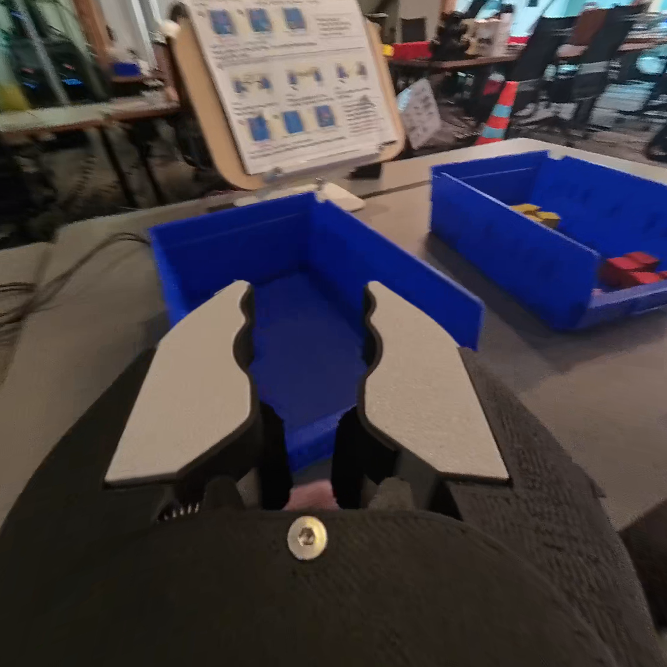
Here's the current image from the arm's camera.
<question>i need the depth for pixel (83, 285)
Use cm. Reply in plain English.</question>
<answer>The range from the camera to pixel (83, 285) is 44.7cm.</answer>
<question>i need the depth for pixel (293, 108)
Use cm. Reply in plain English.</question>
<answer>The range from the camera to pixel (293, 108) is 47.5cm.</answer>
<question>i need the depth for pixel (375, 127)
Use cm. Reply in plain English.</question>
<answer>The range from the camera to pixel (375, 127) is 54.4cm.</answer>
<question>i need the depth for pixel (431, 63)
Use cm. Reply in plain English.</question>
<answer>The range from the camera to pixel (431, 63) is 240.0cm.</answer>
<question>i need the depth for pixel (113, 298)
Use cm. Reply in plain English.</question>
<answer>The range from the camera to pixel (113, 298) is 42.3cm.</answer>
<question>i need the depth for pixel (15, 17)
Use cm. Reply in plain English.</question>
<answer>The range from the camera to pixel (15, 17) is 347.1cm.</answer>
